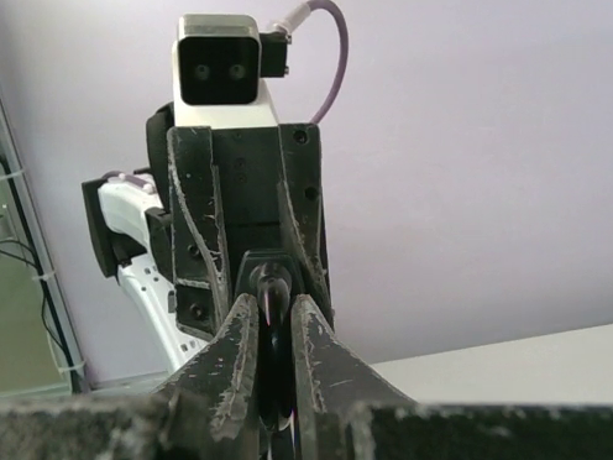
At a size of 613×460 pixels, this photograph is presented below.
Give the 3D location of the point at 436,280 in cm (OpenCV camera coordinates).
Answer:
(21.4, 8.3, 89.1)

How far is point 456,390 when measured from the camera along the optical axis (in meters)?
0.76

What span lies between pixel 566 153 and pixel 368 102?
0.33 meters

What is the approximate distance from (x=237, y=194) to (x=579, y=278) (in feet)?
2.75

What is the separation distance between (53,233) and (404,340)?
59.3cm

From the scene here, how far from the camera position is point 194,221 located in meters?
0.24

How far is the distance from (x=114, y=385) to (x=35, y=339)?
0.18 meters

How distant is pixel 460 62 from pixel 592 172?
29.0 cm

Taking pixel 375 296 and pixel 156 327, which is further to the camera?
pixel 375 296

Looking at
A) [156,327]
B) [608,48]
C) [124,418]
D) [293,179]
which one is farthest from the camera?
[608,48]

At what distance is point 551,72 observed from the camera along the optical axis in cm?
80.7

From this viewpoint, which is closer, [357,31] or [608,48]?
[357,31]

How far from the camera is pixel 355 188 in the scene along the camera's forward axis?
0.82 metres

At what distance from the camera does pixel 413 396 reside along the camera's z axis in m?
0.75

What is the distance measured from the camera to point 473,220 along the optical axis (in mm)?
867

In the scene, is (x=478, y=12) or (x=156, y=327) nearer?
(x=156, y=327)

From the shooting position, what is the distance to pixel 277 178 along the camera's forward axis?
0.874ft

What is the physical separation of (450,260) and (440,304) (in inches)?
3.16

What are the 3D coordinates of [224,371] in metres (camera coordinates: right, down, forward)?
(-0.014, 0.024, 0.090)

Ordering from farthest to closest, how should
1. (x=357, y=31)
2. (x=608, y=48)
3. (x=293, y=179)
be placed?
(x=608, y=48), (x=357, y=31), (x=293, y=179)

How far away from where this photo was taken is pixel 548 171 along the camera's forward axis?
2.813 ft

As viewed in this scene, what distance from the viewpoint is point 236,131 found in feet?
0.88

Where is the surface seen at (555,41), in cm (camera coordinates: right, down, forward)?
(36.0, -27.3, 79.3)
